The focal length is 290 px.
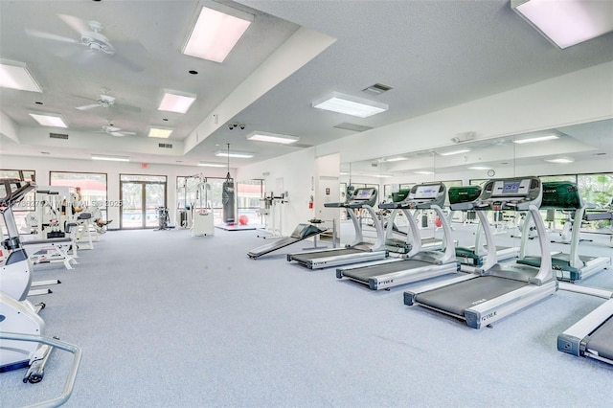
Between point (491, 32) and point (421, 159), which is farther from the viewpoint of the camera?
point (421, 159)

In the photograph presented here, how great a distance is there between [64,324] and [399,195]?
5.47 metres

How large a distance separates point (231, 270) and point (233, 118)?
289 centimetres

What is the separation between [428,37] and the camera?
3027 mm

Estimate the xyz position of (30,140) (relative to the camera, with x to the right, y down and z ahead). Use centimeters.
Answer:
(-768, -177, 818)

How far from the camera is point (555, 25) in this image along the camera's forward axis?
8.98 feet

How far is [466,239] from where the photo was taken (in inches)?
290

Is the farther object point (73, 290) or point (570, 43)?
point (73, 290)

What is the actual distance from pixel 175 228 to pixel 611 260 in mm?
12348

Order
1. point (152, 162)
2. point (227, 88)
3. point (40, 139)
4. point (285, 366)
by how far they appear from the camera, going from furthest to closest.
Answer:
point (152, 162), point (40, 139), point (227, 88), point (285, 366)

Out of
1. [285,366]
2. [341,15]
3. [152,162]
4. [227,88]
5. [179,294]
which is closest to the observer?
[285,366]

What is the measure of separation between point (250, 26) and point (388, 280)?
357 cm

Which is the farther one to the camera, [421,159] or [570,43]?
[421,159]

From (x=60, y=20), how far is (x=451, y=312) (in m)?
5.30

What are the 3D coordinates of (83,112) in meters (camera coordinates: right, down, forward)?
(-5.14, -2.11, 6.80)

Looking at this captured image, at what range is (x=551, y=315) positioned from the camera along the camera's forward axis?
295 cm

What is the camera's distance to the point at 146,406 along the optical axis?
170 centimetres

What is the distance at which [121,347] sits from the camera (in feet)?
7.75

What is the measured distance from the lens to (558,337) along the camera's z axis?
223 cm

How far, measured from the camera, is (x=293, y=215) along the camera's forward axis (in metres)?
9.70

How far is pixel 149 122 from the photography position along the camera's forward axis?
25.3 feet

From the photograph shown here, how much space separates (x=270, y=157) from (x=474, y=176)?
7.19 metres

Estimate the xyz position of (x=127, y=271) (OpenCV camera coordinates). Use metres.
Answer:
(-2.97, 1.12, 4.89)
